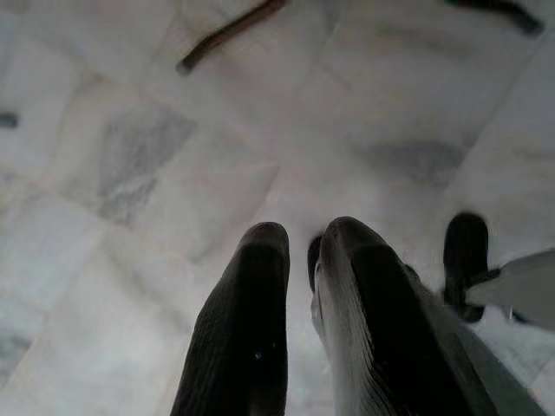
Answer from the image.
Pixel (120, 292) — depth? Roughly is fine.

69 cm.

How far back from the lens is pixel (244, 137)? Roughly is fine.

66 cm.

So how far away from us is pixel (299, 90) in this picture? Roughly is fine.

64 cm.

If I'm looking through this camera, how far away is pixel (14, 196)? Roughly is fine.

71 cm.

